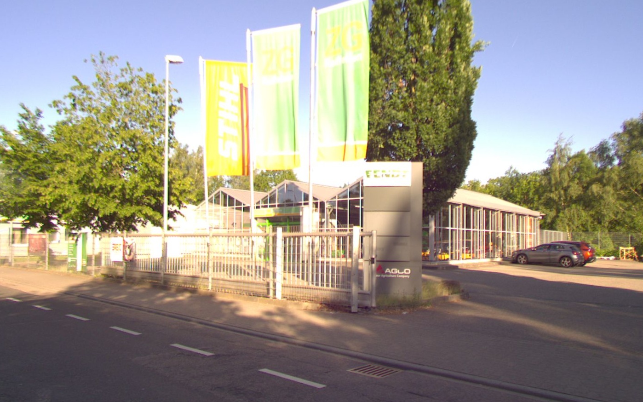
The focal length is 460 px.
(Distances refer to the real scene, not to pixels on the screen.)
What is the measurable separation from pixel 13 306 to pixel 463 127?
1069 cm

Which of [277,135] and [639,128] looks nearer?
[277,135]

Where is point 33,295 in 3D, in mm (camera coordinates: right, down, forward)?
(-6749, 2170, 10733)

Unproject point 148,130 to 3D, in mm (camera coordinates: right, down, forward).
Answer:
(-6012, -2359, 16199)

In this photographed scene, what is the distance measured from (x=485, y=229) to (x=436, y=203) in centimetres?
1945

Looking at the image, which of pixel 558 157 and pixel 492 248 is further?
pixel 558 157

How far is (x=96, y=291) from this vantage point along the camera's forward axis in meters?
11.9

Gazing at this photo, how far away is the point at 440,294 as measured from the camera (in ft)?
37.3

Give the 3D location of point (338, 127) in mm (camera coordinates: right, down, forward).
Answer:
(392, -1653, 10796)

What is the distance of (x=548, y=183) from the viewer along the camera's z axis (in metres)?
53.3

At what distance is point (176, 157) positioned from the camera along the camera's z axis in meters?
18.7

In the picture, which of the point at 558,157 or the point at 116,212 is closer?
the point at 116,212

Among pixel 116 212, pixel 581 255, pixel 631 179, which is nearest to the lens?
pixel 116 212

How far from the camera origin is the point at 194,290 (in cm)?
1175

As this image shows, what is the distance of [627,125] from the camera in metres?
50.3

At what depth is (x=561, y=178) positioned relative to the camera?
167 feet

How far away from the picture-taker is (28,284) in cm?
1363

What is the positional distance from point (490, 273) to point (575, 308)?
1051cm

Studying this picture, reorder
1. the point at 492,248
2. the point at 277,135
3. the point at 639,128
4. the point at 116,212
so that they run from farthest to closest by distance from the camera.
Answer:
the point at 639,128, the point at 492,248, the point at 116,212, the point at 277,135

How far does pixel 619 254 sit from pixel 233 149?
43264 mm

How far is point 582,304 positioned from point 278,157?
8.21 meters

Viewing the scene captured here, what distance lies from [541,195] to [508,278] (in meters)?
40.9

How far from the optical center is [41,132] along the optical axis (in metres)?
21.2
